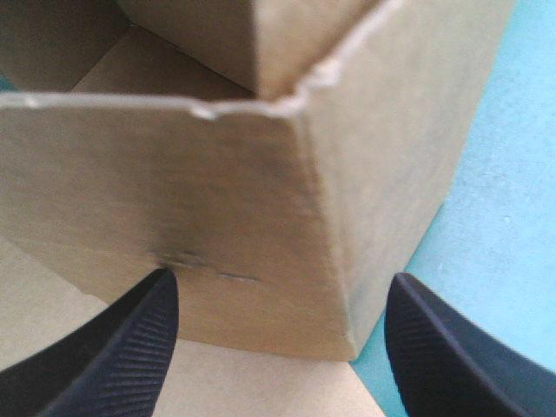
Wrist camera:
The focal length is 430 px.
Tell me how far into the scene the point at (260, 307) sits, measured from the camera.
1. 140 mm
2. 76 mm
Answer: 1. 140 mm
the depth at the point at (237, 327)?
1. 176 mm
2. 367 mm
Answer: 1. 176 mm
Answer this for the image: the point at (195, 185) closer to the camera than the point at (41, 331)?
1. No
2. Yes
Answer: 2. Yes
